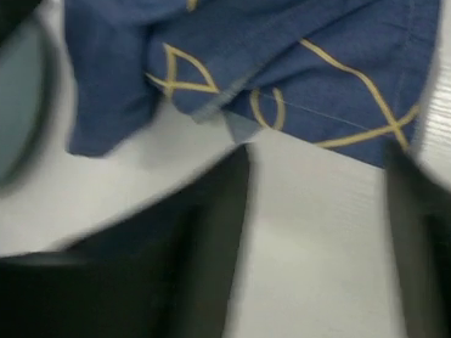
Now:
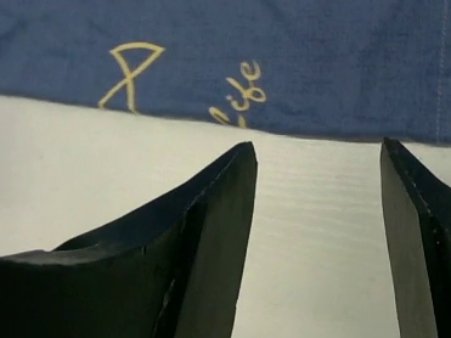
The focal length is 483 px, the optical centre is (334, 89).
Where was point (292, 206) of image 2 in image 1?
out of view
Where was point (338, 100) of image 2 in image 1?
out of view
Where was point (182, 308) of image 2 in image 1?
on the gripper
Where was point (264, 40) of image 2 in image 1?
hidden
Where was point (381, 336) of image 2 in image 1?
out of view
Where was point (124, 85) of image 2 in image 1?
hidden
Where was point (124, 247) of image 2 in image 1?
on the gripper
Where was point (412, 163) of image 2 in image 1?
on the gripper
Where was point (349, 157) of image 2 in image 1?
out of view
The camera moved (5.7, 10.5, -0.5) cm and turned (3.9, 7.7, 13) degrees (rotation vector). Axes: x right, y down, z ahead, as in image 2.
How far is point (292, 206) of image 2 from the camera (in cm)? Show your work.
In image 1: out of view, so can't triangulate
Estimated depth ≈ 28.3 cm
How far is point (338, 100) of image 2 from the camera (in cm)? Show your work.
In image 1: out of view, so can't triangulate
Estimated depth ≈ 27.5 cm
